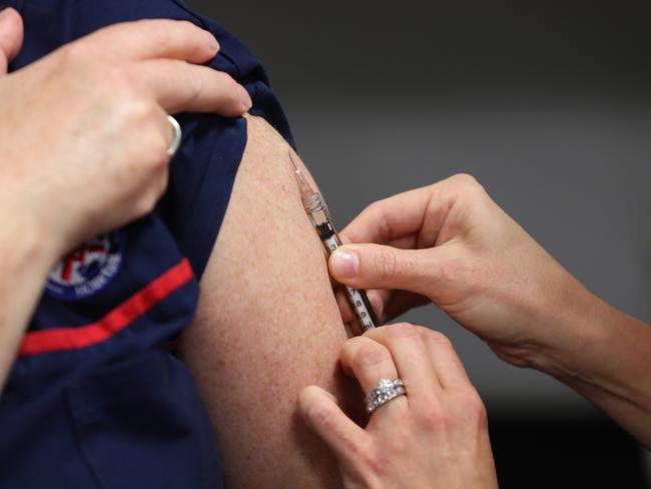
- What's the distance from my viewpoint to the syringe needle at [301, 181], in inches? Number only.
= 19.8
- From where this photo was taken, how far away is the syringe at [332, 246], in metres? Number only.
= 0.511
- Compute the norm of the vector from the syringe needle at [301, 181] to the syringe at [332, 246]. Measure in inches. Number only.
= 1.2
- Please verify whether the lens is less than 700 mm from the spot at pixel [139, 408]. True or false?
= True.
